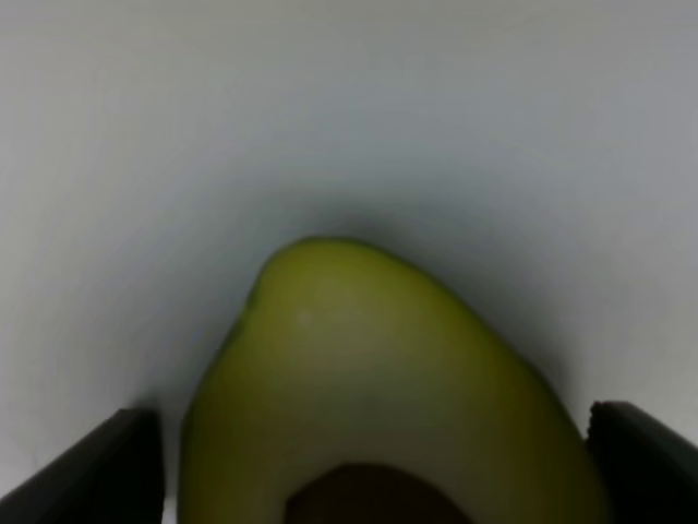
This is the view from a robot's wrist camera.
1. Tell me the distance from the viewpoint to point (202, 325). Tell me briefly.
Point (202, 325) sits about 0.122 m away.
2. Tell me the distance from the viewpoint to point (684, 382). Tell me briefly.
Point (684, 382) sits about 0.142 m away.
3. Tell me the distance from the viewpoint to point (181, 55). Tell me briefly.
Point (181, 55) sits about 0.114 m away.
